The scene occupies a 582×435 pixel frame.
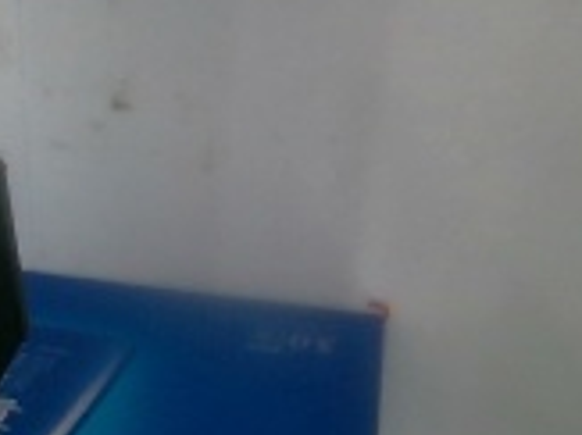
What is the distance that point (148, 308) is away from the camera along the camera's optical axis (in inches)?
12.64

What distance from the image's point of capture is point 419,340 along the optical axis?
332 millimetres

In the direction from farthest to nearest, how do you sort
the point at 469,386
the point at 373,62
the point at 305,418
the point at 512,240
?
the point at 469,386, the point at 512,240, the point at 373,62, the point at 305,418

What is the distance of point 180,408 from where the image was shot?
0.870ft

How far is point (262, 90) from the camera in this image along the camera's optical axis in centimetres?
29.9

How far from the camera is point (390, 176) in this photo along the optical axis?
305 millimetres

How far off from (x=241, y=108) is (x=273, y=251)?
0.204 feet

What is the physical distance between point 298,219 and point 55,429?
4.77 inches

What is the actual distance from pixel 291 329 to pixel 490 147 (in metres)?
0.106

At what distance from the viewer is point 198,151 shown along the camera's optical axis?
1.025 ft

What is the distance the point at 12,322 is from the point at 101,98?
227mm

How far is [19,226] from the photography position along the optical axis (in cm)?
33.7

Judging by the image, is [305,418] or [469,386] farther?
[469,386]

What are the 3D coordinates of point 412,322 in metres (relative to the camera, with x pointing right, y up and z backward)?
(0.051, -0.044, -0.329)

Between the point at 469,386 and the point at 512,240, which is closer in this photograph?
the point at 512,240

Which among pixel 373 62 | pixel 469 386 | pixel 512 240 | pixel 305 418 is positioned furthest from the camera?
pixel 469 386

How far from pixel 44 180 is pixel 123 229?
0.038 m

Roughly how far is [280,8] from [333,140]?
0.180 ft

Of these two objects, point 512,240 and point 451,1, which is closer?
point 451,1

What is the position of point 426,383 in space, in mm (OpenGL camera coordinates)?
(59, -71, -339)

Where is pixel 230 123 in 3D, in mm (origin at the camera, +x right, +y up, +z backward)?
(-24, 38, -305)

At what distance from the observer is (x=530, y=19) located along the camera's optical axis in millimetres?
274

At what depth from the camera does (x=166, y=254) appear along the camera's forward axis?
333 millimetres
